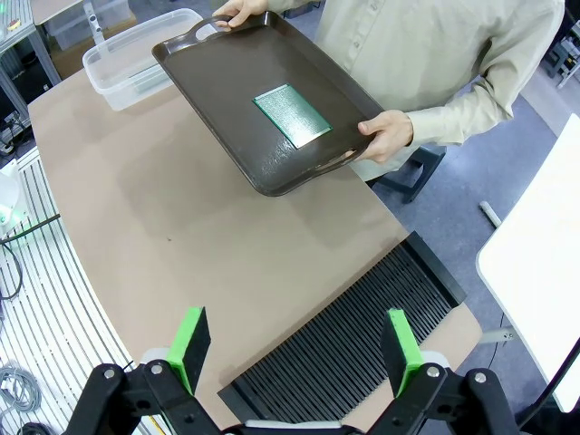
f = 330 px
Q1. Need the closer of pixel [434, 230] and pixel [212, 269] to the camera.
A1. pixel [212, 269]

Q2. Pixel [26, 270] or pixel [244, 105], farther from camera?
A2. pixel [26, 270]

Q3. How far off is pixel [275, 48] from whoever took this picture? No need to be exact.
A3. 60 cm

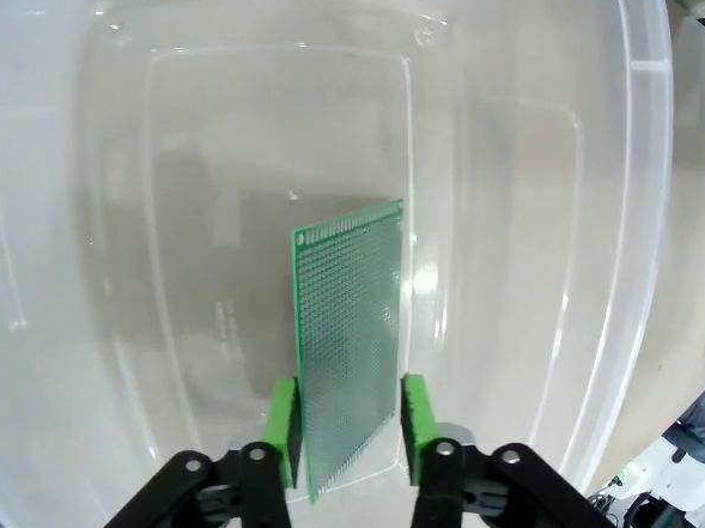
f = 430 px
Q4. Need the closer of pixel [536, 131] and pixel [60, 66] to the camera.
A4. pixel [60, 66]

Q5. Pixel [656, 334] or pixel [32, 411], farther from camera?
A5. pixel [656, 334]

Q6. How far off is pixel [48, 498] from whoever took this picture? No need to be exact.
A6. 16 cm

